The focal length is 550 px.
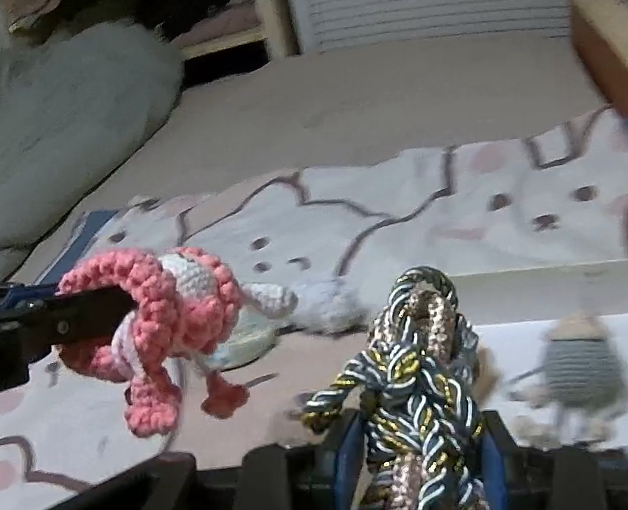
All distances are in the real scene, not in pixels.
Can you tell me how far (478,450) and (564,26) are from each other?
1.186 m

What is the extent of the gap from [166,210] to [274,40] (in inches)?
25.36

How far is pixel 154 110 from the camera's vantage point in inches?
45.31

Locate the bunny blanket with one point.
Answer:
[486, 211]

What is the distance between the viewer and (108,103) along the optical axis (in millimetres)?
1085

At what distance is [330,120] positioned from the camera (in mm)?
891

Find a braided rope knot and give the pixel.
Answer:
(423, 416)

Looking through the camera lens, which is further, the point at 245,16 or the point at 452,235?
the point at 245,16

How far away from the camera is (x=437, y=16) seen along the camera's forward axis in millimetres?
1126

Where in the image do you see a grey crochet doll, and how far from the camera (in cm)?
[578,364], 30.0 cm

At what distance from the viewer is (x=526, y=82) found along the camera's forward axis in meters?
0.810

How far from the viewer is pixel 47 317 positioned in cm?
16.3

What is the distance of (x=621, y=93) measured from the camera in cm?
58.0

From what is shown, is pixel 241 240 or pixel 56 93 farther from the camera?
pixel 56 93

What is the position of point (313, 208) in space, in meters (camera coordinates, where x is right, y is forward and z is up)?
(-0.001, 0.651, 0.055)

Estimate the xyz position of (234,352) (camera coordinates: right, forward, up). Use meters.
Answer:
(-0.069, 0.462, -0.082)

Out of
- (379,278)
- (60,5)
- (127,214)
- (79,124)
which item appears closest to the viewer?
(379,278)

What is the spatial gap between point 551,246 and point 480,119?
347 millimetres

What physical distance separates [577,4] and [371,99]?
0.419 metres

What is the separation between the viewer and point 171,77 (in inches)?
48.07
